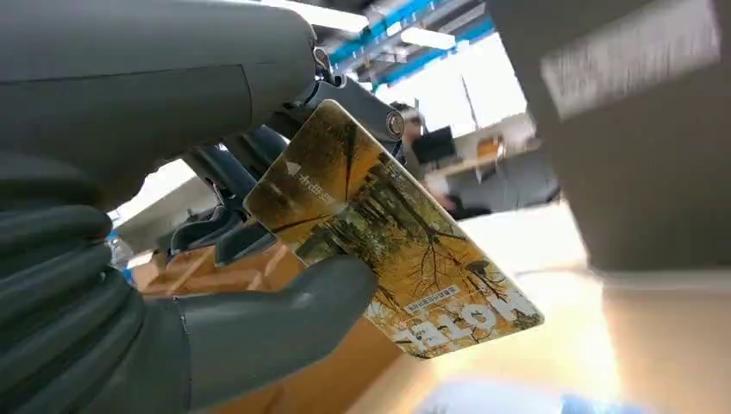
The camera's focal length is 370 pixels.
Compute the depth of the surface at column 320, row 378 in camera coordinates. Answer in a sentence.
In camera coordinates, the surface at column 320, row 378 has a depth of 20.8 cm.
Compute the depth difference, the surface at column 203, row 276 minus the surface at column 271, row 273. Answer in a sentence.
Relative to the surface at column 271, row 273, the surface at column 203, row 276 is further back by 6.8 cm.
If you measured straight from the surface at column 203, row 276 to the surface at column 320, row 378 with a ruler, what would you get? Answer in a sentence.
The distance separating the surface at column 203, row 276 and the surface at column 320, row 378 is roughly 11.2 cm.
